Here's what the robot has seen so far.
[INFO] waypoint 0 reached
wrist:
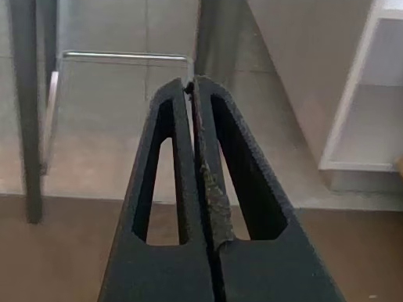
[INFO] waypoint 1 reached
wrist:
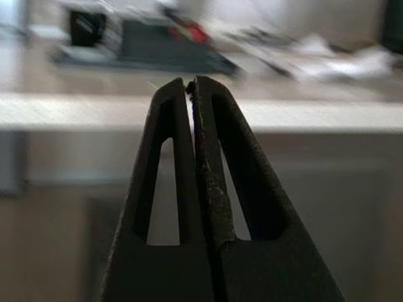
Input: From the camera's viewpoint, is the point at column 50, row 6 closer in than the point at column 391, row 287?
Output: No
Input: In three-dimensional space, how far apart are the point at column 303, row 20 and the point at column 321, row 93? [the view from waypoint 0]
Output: Roughly 0.23 m in a straight line.
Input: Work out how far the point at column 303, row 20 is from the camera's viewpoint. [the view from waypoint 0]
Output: The point at column 303, row 20 sits about 1.23 m away.
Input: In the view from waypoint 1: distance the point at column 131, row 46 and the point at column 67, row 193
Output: Estimated: 1.71 m.
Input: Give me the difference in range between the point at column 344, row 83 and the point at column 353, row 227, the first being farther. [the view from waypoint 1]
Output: Just about 0.19 m.
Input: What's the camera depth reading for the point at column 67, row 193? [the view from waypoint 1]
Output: Somewhere near 2.46 m.
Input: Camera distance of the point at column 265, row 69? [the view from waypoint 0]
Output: The depth is 1.62 m.
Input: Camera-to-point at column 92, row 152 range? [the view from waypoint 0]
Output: It's roughly 1.21 m from the lens.
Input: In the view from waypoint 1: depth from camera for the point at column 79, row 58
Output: Maybe 0.90 m.
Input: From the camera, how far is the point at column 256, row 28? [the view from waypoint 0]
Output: The depth is 1.85 m.
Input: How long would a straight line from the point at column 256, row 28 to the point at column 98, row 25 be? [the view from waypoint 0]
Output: It comes to 0.58 m.
